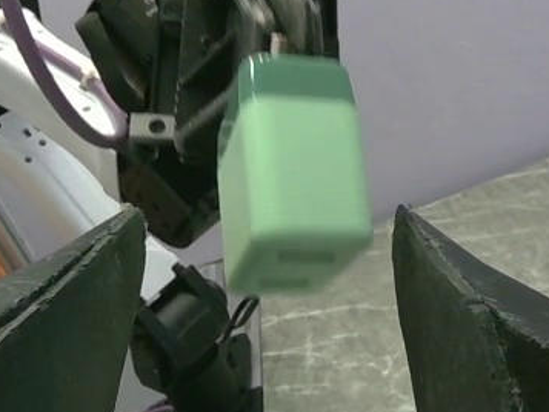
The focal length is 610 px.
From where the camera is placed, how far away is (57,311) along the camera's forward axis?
0.099m

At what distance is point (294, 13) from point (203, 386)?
0.444 meters

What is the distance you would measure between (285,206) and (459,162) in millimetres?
738

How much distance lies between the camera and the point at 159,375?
51.8 centimetres

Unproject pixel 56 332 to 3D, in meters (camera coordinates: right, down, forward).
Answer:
(-0.034, 0.020, 0.098)

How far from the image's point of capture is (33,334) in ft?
0.297

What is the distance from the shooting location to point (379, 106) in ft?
2.553

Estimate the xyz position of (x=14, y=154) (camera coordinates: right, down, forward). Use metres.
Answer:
(-0.208, -0.042, 0.485)

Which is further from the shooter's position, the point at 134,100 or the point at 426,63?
the point at 426,63

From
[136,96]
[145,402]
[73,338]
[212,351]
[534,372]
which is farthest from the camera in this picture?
[145,402]

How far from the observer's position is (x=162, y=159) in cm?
33.5

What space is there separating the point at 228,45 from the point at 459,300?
129 mm

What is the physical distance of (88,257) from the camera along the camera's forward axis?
0.114m

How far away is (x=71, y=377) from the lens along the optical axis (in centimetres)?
10.6

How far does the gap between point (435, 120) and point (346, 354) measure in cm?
34.9

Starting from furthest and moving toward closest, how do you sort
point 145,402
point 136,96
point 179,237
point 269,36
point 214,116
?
point 145,402
point 179,237
point 136,96
point 214,116
point 269,36

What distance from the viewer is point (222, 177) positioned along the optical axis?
153 mm

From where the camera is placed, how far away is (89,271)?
11.3 cm

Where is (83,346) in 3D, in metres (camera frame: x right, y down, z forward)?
(-0.034, 0.025, 0.111)

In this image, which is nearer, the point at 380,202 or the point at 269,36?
the point at 269,36

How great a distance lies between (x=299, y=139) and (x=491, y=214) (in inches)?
24.79

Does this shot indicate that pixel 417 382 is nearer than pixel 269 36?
Yes

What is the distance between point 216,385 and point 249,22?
446 millimetres
